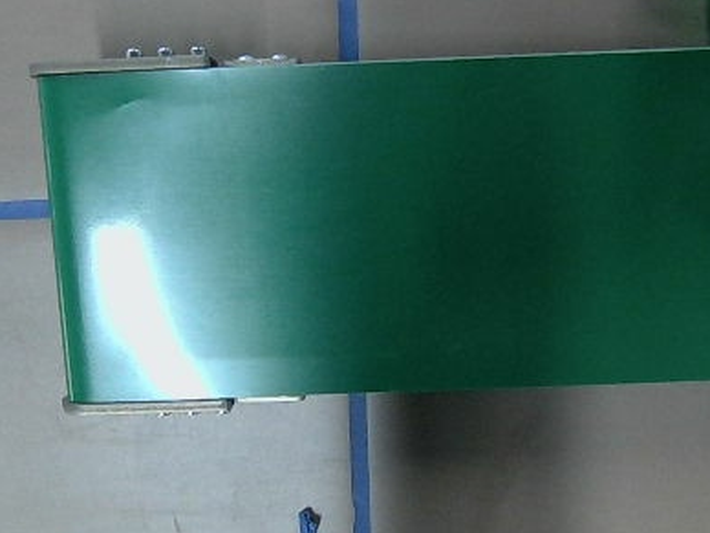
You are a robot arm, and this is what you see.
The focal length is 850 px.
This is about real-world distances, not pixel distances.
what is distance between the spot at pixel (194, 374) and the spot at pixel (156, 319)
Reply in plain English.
I'd say 3.1 cm.
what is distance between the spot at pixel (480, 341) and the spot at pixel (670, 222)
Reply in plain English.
I'd say 10.0 cm.
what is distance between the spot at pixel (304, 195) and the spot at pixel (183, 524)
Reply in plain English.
I'd say 21.6 cm.
